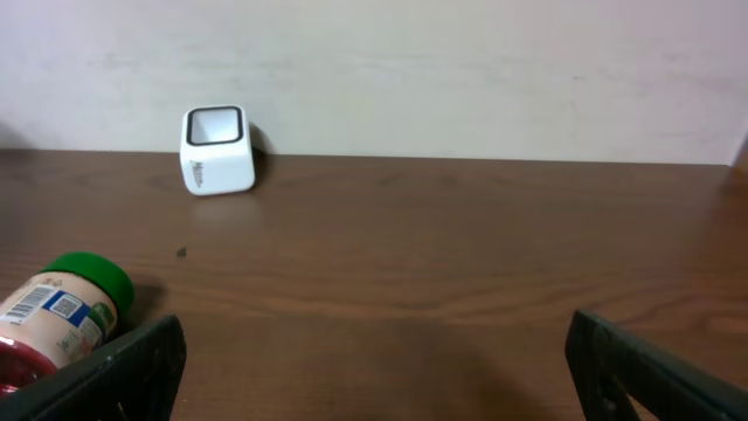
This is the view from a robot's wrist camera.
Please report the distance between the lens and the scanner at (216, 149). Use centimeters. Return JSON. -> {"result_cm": 47.5}
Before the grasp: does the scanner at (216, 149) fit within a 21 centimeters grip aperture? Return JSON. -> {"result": true}
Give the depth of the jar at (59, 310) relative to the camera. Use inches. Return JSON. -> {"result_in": 9.6}
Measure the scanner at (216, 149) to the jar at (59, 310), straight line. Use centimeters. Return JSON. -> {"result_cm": 27.1}
